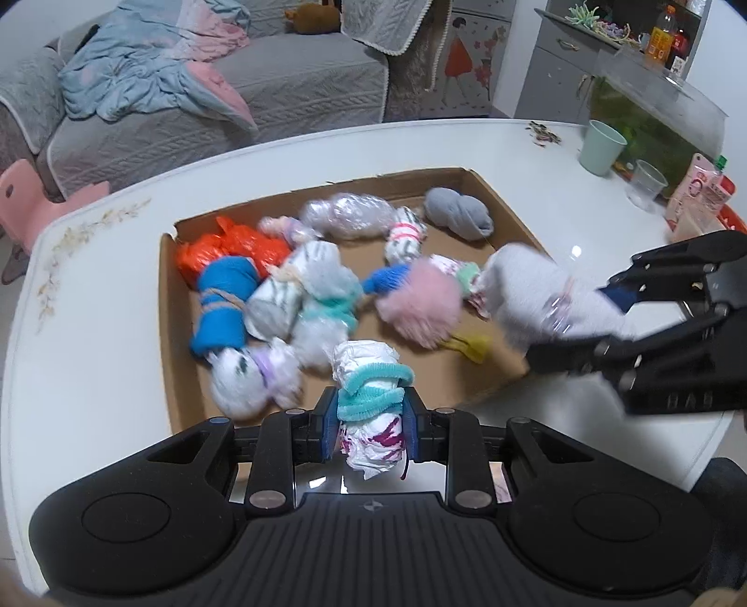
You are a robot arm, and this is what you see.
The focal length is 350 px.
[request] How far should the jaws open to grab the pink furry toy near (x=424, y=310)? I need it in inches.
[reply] 2.0 inches
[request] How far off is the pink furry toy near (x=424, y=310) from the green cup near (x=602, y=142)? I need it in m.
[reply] 0.489 meters
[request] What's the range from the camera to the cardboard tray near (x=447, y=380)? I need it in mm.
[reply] 266 millimeters
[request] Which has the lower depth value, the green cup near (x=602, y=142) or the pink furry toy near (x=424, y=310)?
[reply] the pink furry toy
